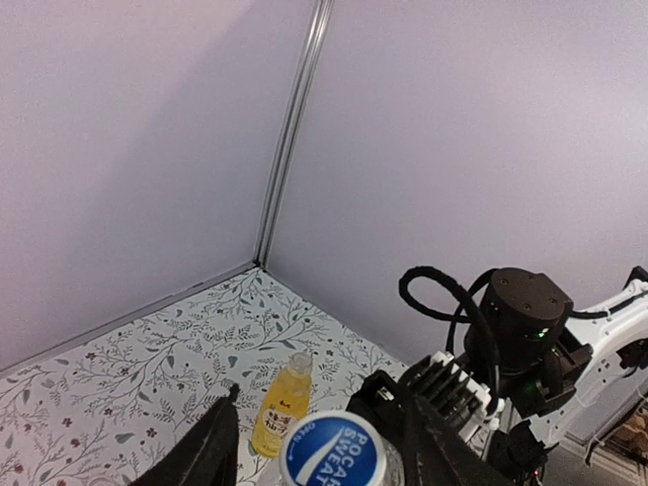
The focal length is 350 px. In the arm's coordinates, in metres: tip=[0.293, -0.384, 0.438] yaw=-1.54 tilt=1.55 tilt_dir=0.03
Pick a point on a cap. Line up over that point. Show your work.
Cap: pixel (331, 448)
Going straight down, the gripper lands at: (321, 413)
Offset right in the picture ≈ 0.002 m
Offset up in the picture ≈ -0.012 m
Picture right, in the arm's axes = (cos(yaw), sin(yaw)) = (cos(-1.54), sin(-1.54)) = (0.031, -1.000)
Picture up, in the arm's axes = (-sin(yaw), cos(yaw)) = (1.000, 0.031)
Move = offset right * picture right + offset up * picture up = 0.002 * (0.031, -1.000) + (-0.012) * (1.000, 0.031) = (-0.012, -0.002) m
Target = tip + move = (0.293, -0.384) + (-0.012, -0.002) = (0.281, -0.386) m
Distance to move = sqrt((-0.012)^2 + (-0.002)^2) = 0.012 m
Lined up already (within 0.02 m)? 0.012 < 0.02, so yes
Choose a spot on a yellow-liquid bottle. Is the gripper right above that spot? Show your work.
Yellow-liquid bottle: pixel (285, 407)
Going straight down, the gripper lands at: (321, 413)
Offset right in the picture ≈ 0.036 m, after correcting for the viewing angle (in raw pixels, the point is left of the landing spot)
Offset up in the picture ≈ 0.204 m
Picture right, in the arm's axes = (cos(yaw), sin(yaw)) = (cos(-1.54), sin(-1.54)) = (0.031, -1.000)
Picture up, in the arm's axes = (-sin(yaw), cos(yaw)) = (1.000, 0.031)
Move = offset right * picture right + offset up * picture up = 0.036 * (0.031, -1.000) + 0.204 * (1.000, 0.031) = (0.205, -0.030) m
Target = tip + move = (0.293, -0.384) + (0.205, -0.030) = (0.498, -0.414) m
Distance to move = sqrt(0.205^2 + (-0.030)^2) = 0.207 m
Lined up (within 0.02 m)? 0.207 >= 0.02, so no
